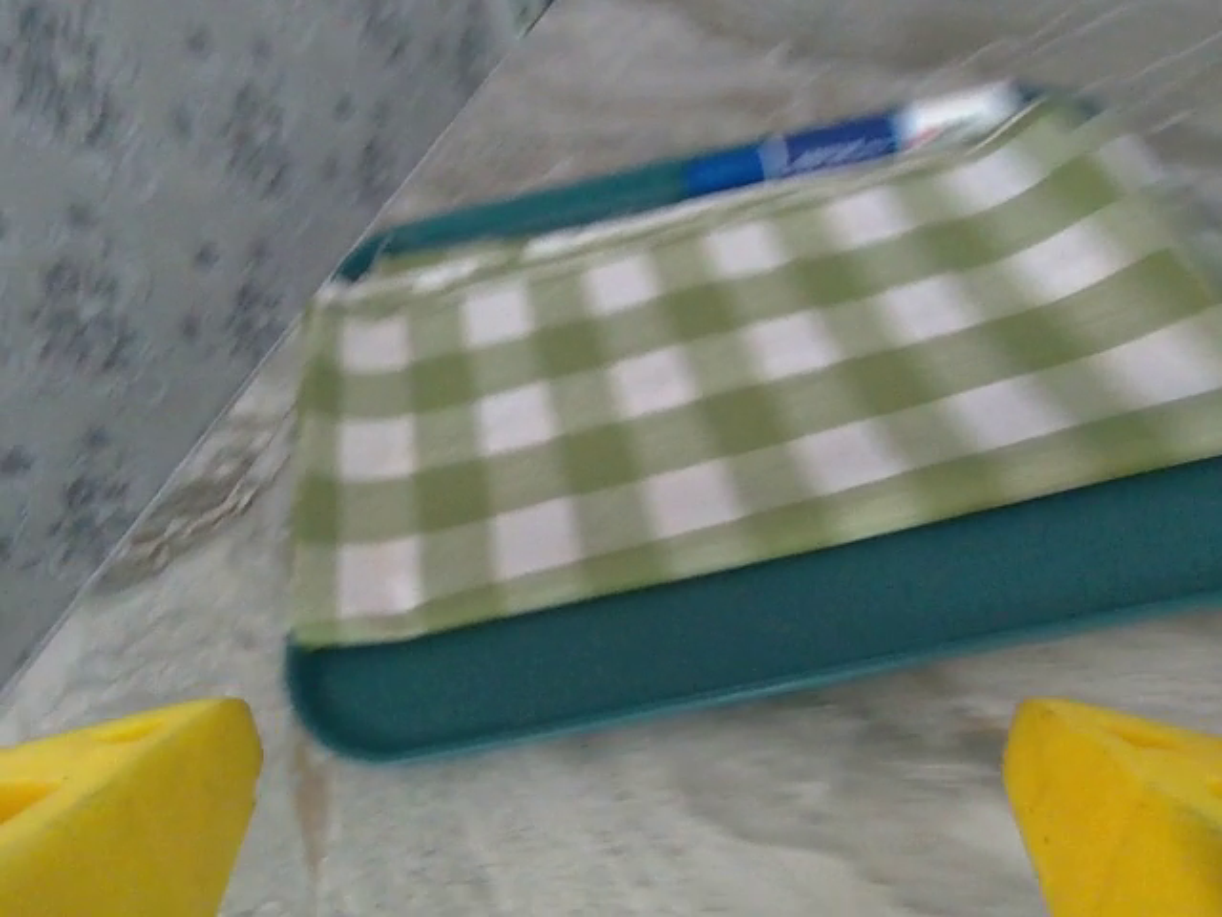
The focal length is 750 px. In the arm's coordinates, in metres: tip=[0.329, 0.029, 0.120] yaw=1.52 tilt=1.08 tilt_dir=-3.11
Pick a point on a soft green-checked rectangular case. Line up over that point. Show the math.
Soft green-checked rectangular case: at (764, 402)
Where the gripper would land: (698, 865)
Error right in the picture ≈ 0.029 m
Error up in the picture ≈ 0.131 m
Picture right, in the arm's axes = (cos(yaw), sin(yaw)) = (cos(1.52), sin(1.52)) = (0.051, 0.999)
Picture up, in the arm's axes = (-sin(yaw), cos(yaw)) = (-0.999, 0.051)
Move = error right × picture right + error up × picture up = 0.029 × (0.051, 0.999) + 0.131 × (-0.999, 0.051) = (-0.129, 0.036) m
New position = tip + move = (0.329, 0.029) + (-0.129, 0.036) = (0.200, 0.065) m
Length of the move = √((-0.129)² + 0.036²) = 0.134 m
Lined up before moving (within 0.02 m)? 0.134 ≥ 0.02, so no
